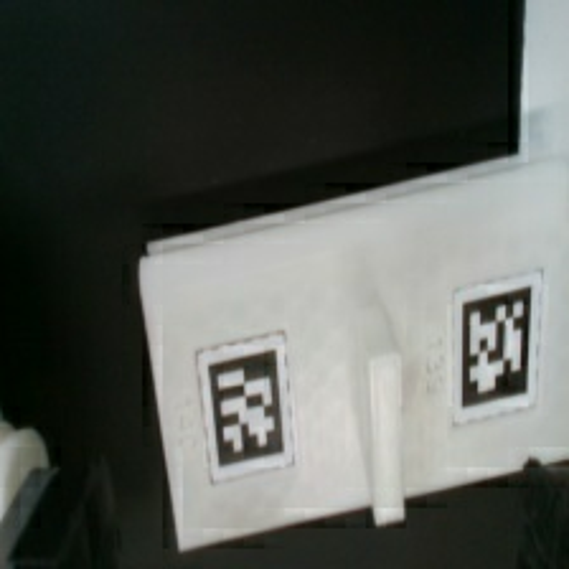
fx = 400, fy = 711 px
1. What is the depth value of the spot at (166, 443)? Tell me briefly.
Roughly 0.120 m.
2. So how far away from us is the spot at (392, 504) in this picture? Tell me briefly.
About 0.105 m from the camera.
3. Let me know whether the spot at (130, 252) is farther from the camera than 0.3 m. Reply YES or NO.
NO
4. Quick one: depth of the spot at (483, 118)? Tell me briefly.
Estimated at 0.118 m.
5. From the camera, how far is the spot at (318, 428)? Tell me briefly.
0.121 m from the camera.
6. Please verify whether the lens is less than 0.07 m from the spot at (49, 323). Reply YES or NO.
NO
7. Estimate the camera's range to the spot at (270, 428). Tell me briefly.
0.121 m from the camera.
